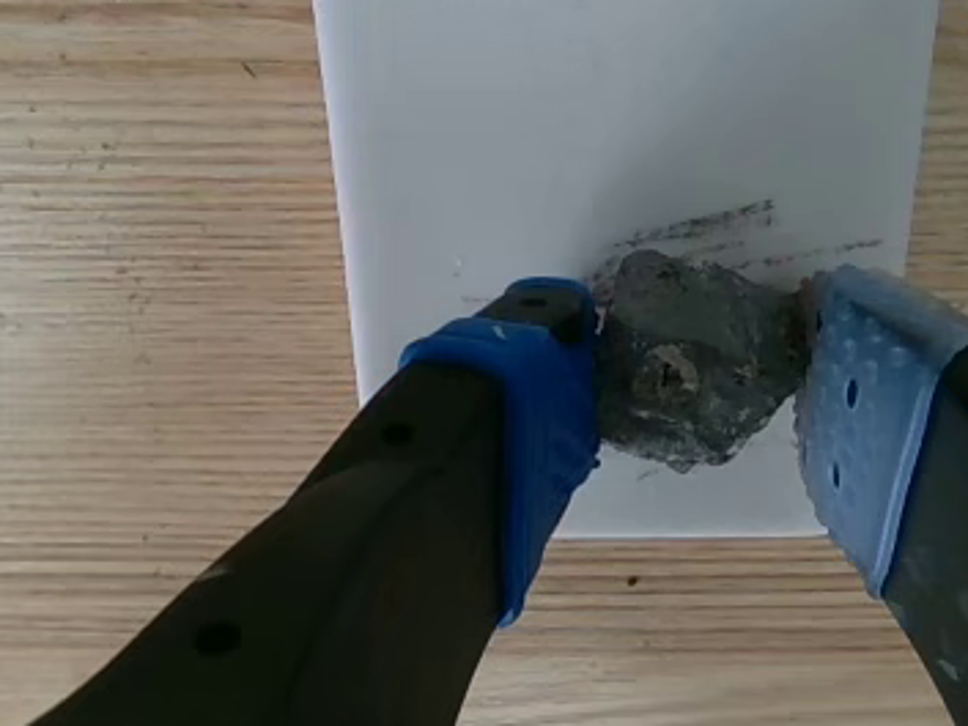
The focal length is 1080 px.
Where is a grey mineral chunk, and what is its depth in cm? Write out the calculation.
Position in the image: (697, 346)
Edge pixels: (600, 342), (791, 393)
Size in the image = sqrt((791 - 600)**2 + (393 - 342)**2) = 198 px
Real size ~ 2.4 cm
Distance from the camera = focal length * real size / size in the image = 1080 * 2.4 / 198 = 13.1 cm
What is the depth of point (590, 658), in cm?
15.8
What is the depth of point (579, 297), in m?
0.120
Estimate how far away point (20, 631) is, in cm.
15.8
